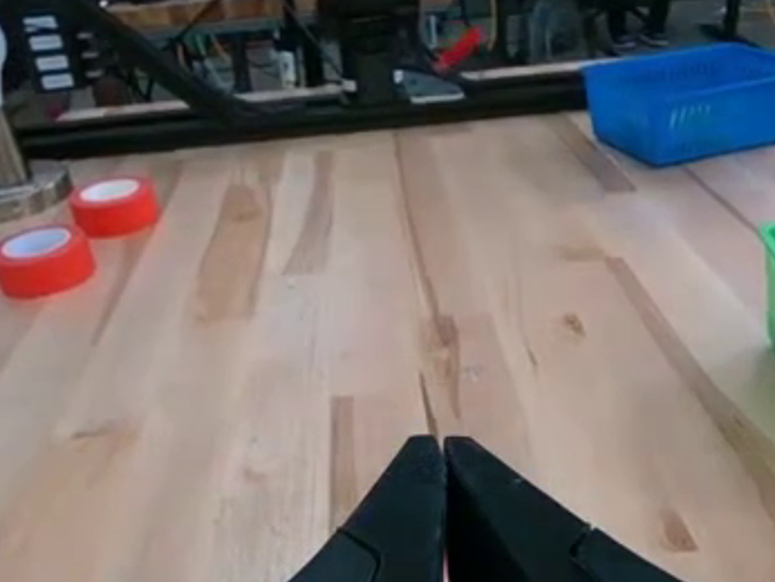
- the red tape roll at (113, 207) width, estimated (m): 0.056
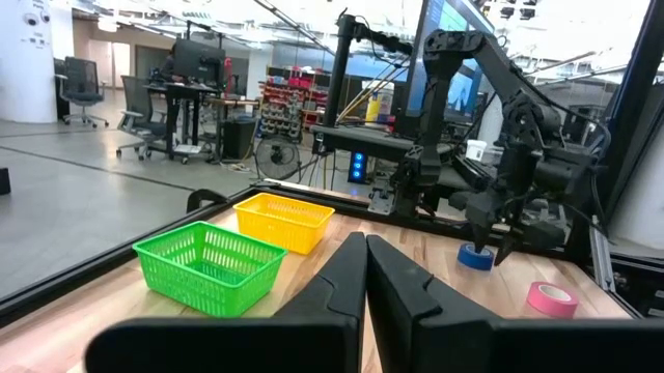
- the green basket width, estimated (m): 0.186
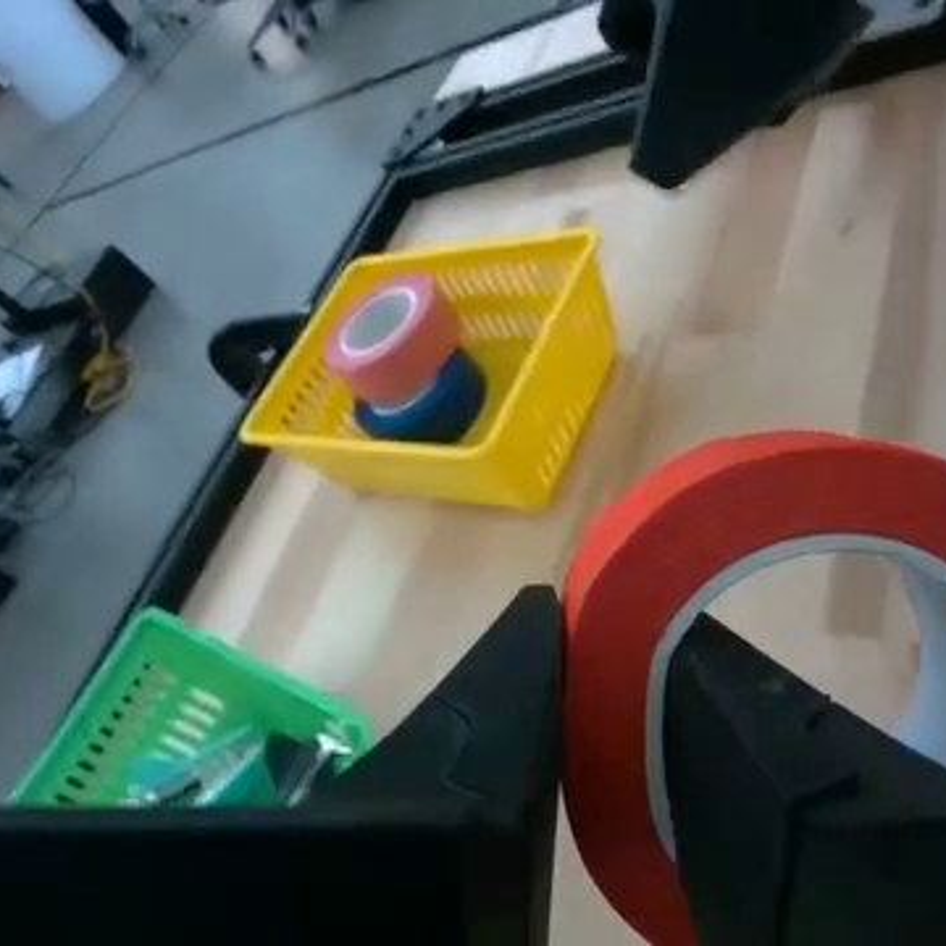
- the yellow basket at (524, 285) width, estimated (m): 0.157
